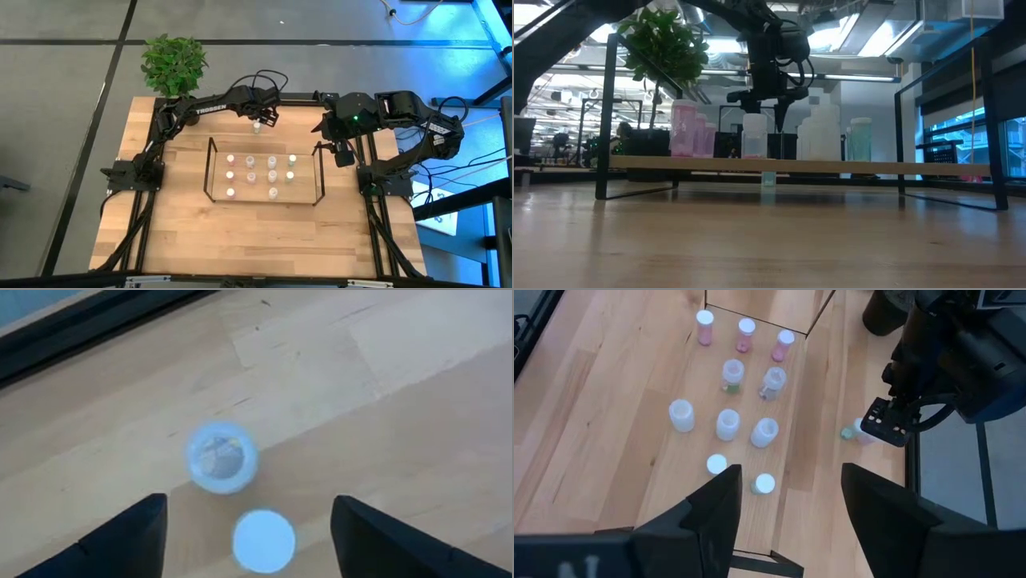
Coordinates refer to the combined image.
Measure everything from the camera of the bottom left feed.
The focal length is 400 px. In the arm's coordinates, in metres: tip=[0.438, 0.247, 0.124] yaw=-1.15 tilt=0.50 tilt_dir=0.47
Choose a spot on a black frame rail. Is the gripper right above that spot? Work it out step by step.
Black frame rail: pixel (61, 337)
Going straight down, the gripper lands at: (242, 514)
Offset right in the image ≈ -0.103 m
Offset up in the image ≈ 0.101 m
Image right, in the arm's axes = (cos(yaw), sin(yaw)) = (cos(-1.15), sin(-1.15)) = (0.408, -0.913)
Image up, in the arm's axes = (-sin(yaw), cos(yaw)) = (0.913, 0.408)
Move = offset right × image right + offset up × image up = -0.103 × (0.408, -0.913) + 0.101 × (0.913, 0.408) = (0.050, 0.135) m
Goal = tip + move = (0.438, 0.247) + (0.050, 0.135) = (0.488, 0.382) m
Length of the move = √(0.050² + 0.135²) = 0.144 m
Lined up (within 0.02 m)? 0.144 ≥ 0.02, so no
